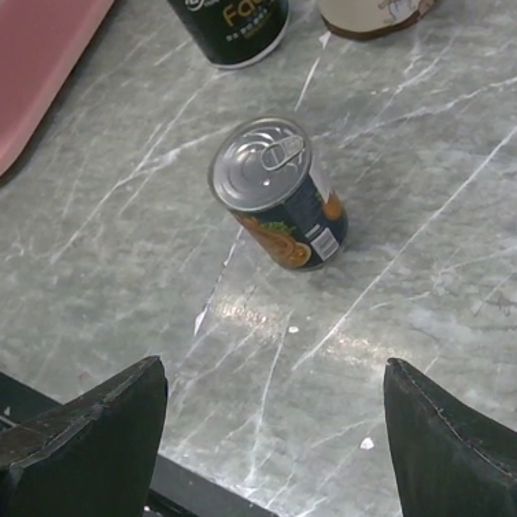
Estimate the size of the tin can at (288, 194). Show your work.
Real size ≈ 12.0 cm
Edges: (232, 133), (338, 249)
Apparent size = √((338 − 232)² + (249 − 133)²) = 157 px
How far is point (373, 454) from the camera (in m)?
0.382
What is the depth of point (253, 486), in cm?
40.5
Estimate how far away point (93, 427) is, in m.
0.098
